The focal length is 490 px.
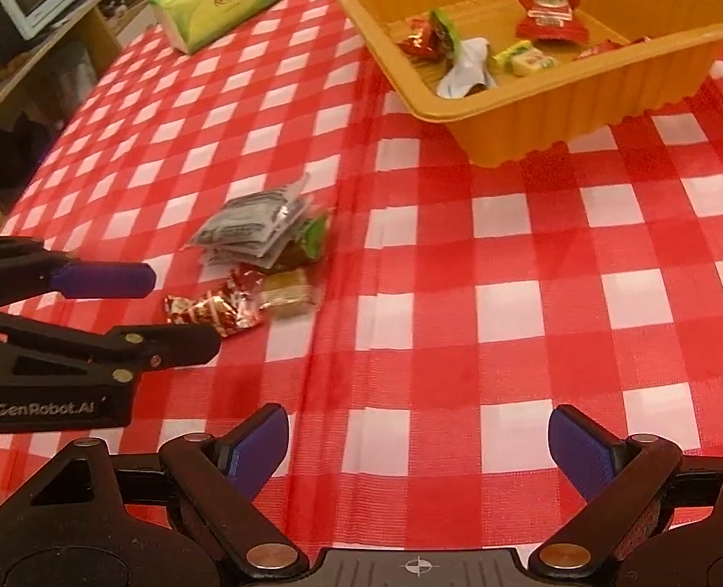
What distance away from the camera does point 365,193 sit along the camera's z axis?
273 mm

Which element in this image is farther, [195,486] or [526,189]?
[526,189]

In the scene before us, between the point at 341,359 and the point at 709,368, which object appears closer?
the point at 709,368

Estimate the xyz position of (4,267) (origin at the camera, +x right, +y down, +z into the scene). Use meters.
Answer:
(-0.162, -0.011, 0.183)

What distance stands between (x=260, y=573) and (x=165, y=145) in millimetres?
412

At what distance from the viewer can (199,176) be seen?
1.149 ft

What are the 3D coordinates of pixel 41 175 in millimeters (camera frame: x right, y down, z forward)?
(-381, -136, 492)

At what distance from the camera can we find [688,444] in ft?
0.495

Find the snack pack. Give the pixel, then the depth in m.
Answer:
(252, 228), 0.239 m

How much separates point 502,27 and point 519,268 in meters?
0.240

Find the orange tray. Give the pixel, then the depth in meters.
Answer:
(607, 105), 0.231 meters

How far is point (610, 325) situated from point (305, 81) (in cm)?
30.6

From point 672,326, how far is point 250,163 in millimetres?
279

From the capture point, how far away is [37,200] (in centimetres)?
45.2

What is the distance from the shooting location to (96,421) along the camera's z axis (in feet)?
0.472

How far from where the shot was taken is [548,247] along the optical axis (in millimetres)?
219

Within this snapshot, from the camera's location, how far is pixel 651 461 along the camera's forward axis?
0.077 m

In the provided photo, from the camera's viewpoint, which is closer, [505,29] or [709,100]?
[709,100]

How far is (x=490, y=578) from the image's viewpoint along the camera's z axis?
5.2 centimetres

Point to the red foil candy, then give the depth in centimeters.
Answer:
(212,308), 24.6 centimeters
